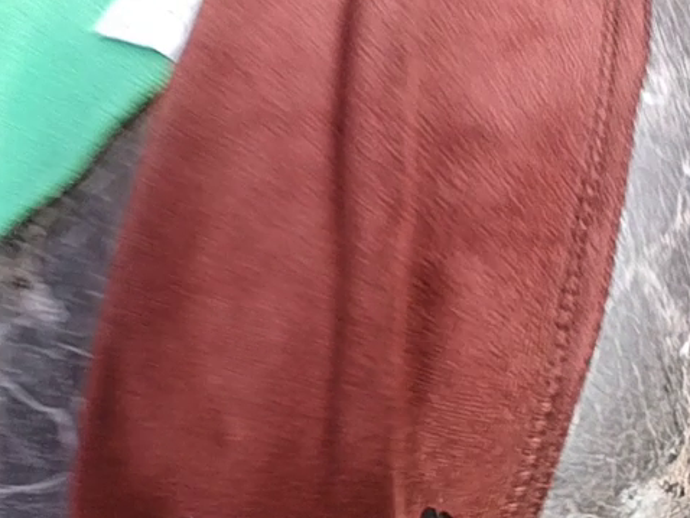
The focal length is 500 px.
What distance is the spot at pixel column 22, row 321 from the camera at?
About 13.8 cm.

What is the distance between the camera and the spot at pixel column 247, row 462?
About 12.8 cm.

Estimate how far from the lens the spot at pixel column 595, row 378 is.
About 12.9 cm.

If I'm looking through this camera, how far away is the spot at pixel column 59, row 80?
About 13.9 cm.

From the spot at pixel column 186, row 365, how far is the spot at pixel column 578, row 178?
About 12.1 cm.

How far off is the spot at pixel column 22, row 321 from the spot at pixel column 247, row 462?
About 8.8 cm.

What's the camera's distance to the spot at pixel column 524, row 247?
About 12.5 cm.

What depth does the camera see the spot at pixel column 578, row 178 at?
About 12.7 cm.

